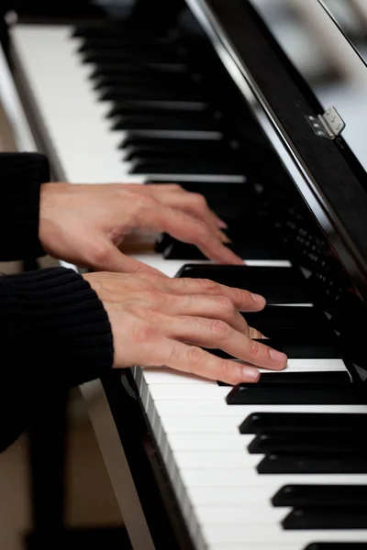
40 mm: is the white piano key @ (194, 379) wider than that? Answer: no
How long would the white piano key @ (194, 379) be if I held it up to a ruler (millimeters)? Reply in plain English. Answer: I'd guess 136 mm.
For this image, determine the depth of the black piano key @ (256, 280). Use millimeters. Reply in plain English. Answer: Looks like 1006 mm.
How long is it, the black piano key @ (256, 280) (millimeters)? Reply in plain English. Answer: I'd put the black piano key @ (256, 280) at 95 mm.
